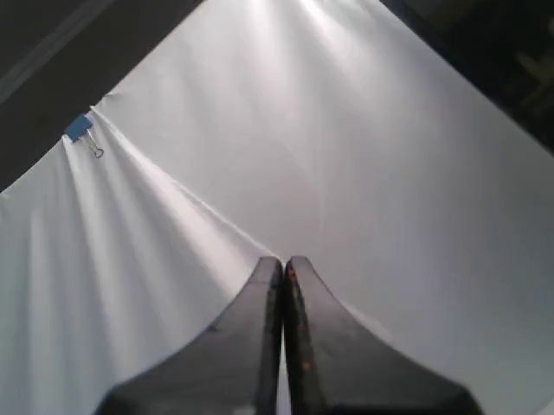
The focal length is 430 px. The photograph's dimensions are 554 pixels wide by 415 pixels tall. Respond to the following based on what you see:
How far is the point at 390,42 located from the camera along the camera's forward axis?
739mm

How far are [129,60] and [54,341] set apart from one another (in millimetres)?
1701

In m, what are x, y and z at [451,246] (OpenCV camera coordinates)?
(0.293, 0.094, 0.716)

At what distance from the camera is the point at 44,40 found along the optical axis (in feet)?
7.414

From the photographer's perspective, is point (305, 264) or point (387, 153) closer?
point (305, 264)

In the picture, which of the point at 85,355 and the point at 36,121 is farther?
the point at 36,121

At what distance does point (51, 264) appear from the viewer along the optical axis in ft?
2.695

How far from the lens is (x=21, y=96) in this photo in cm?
226.8

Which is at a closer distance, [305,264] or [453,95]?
[305,264]

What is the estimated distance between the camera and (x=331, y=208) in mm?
744

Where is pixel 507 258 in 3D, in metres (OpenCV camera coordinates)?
(0.379, 0.111, 0.704)

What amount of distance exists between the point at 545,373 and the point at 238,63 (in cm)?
73.3

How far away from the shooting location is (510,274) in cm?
70.2

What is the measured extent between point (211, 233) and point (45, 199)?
339 millimetres

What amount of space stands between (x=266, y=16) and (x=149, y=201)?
0.399 meters

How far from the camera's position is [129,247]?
2.600ft

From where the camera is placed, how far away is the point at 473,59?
0.784 m

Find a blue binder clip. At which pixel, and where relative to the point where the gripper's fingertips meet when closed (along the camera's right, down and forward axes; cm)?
(80, 129), offset (-37.6, -15.1, 70.1)
